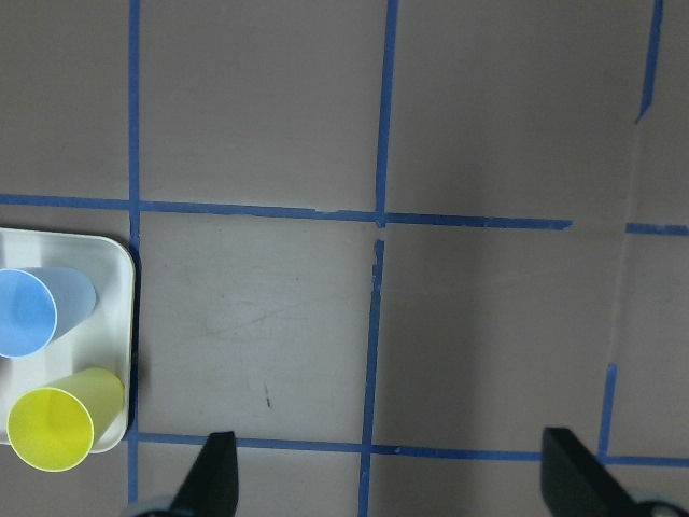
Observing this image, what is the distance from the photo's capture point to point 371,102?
0.472 metres

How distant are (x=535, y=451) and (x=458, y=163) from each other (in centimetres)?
30.4

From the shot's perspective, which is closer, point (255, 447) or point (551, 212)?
point (551, 212)

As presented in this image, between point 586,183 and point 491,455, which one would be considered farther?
point 491,455

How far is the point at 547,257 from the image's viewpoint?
1.599 feet

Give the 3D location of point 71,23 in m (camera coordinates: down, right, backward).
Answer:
(-0.223, -0.260, -0.467)

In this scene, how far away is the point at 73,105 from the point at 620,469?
655mm

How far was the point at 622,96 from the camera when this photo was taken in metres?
0.468

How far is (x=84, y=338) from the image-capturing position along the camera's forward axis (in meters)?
0.500

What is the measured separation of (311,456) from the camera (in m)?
0.515

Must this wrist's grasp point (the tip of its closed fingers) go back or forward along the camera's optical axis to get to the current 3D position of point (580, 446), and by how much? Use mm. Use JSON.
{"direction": "back", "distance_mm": 30}

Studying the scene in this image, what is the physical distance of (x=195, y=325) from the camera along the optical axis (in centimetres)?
50.1

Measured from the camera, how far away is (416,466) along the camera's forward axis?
0.515 metres

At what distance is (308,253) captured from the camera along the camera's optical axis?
490mm

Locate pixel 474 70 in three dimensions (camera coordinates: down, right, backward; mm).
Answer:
(-178, 119, -467)

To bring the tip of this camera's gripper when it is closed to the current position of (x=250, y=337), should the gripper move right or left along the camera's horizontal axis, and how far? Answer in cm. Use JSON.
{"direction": "left", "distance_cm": 11.0}

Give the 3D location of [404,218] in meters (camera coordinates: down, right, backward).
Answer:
(-0.041, 0.055, -0.485)

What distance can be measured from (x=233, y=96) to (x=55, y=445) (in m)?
0.361

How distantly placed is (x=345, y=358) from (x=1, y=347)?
30.4 centimetres

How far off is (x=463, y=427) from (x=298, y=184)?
11.63 inches

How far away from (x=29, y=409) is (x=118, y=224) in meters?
0.184

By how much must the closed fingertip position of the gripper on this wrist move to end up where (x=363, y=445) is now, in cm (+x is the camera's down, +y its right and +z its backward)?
(13.3, 0.4, -35.3)

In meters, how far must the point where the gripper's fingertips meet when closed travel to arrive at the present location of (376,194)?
0.345

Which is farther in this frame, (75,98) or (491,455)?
(491,455)

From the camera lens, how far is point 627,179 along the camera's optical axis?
47.8 cm
